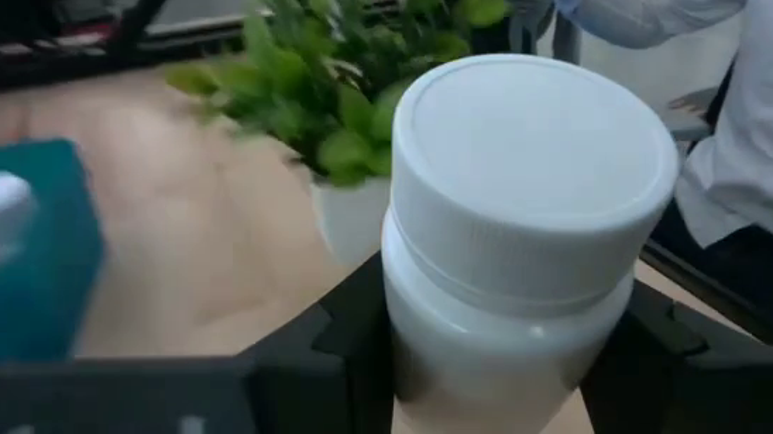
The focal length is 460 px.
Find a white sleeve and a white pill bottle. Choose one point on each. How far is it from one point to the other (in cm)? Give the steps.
White sleeve: at (659, 6), depth ~ 67.7 cm
White pill bottle: at (528, 195), depth ~ 4.8 cm
Difference across the image ~ 41.7 cm
Depth difference = 67.7 - 4.8 = 62.9 cm
Total distance = sqrt(difference across the image**2 + depth difference**2) = sqrt(41.7**2 + 62.9**2) = 75.5 cm
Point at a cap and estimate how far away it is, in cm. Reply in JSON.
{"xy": [538, 152], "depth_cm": 5.3}
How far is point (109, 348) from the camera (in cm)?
21.8
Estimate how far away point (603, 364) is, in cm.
8.0
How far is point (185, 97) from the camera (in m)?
0.45
